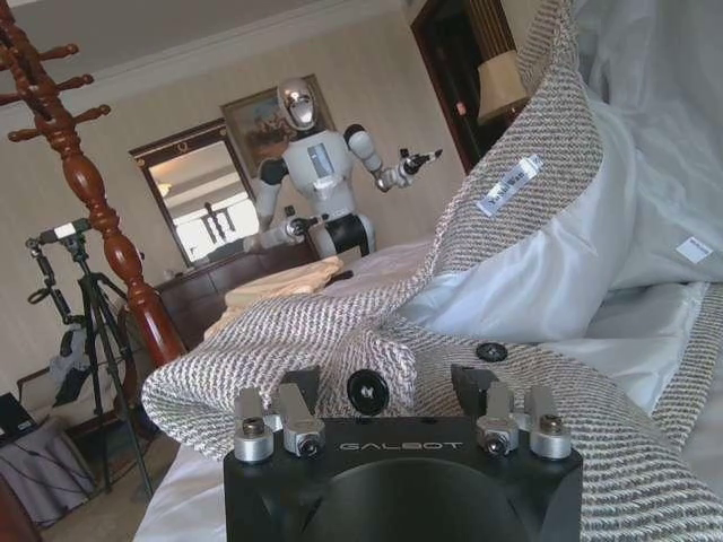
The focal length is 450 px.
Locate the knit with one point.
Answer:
[340, 332]

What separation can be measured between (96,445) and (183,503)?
311.0 centimetres

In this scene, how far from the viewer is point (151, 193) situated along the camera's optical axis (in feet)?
11.08

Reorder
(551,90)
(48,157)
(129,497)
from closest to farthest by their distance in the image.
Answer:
(551,90) < (129,497) < (48,157)

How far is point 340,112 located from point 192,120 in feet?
3.87

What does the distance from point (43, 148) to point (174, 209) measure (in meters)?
1.01

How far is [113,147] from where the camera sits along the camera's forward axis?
333.5cm

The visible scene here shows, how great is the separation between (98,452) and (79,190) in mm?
2346

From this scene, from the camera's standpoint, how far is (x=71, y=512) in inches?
85.70

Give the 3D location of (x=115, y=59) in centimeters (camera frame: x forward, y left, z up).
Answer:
(318.1, 179.3, 157.8)

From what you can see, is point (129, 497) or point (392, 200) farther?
point (392, 200)

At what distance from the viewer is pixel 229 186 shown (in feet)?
11.47

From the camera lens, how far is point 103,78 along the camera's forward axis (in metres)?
3.29

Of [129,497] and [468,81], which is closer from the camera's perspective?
[129,497]

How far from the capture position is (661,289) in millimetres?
389

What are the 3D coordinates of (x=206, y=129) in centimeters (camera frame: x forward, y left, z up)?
(342.3, 122.1, 114.8)

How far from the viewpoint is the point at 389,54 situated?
3.78 metres

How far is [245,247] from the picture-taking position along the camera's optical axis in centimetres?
205.5
